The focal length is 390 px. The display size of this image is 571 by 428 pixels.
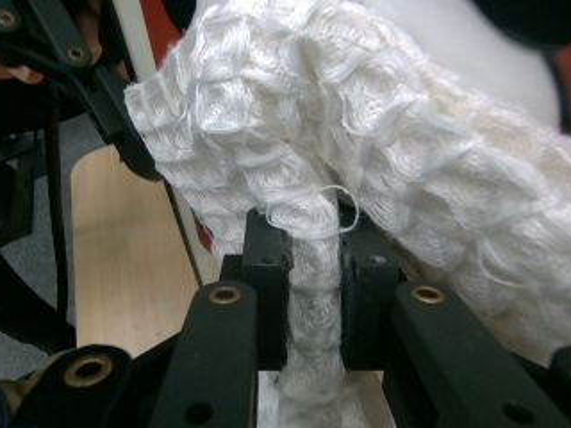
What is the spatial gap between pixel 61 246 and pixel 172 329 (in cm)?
16.4

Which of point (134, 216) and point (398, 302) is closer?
point (398, 302)

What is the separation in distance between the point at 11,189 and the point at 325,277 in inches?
12.43

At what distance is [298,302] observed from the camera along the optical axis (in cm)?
8.6

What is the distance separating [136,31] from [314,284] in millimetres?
131

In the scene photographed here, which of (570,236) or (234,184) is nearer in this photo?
(570,236)

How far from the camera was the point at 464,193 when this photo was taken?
0.077 metres

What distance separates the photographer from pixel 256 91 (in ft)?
0.275

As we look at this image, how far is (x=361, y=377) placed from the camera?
0.090 meters

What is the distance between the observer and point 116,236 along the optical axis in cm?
37.7

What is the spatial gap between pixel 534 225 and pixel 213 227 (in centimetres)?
7.7

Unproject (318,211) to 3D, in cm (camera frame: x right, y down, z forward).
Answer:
(0.7, -0.1, 8.8)

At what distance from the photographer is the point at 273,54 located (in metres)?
0.083

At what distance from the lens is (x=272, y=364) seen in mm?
81

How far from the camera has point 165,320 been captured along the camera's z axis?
327mm

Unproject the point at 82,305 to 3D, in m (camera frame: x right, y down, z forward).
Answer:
(-0.186, 0.084, 0.348)

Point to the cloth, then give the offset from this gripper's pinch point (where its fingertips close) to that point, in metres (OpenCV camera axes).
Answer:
(393, 161), offset (0.017, -0.017, -0.033)

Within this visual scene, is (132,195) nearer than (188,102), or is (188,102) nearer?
(188,102)
